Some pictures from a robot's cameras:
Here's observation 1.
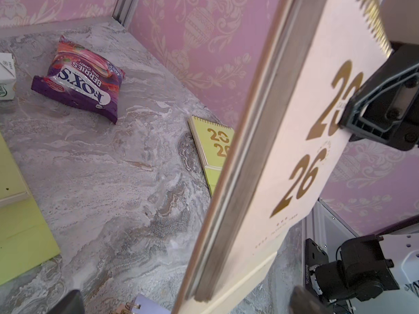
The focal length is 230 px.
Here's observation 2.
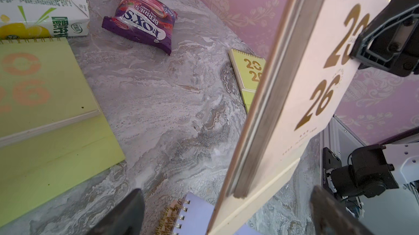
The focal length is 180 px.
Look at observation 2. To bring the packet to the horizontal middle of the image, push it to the right.
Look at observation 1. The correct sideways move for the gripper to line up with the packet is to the left.
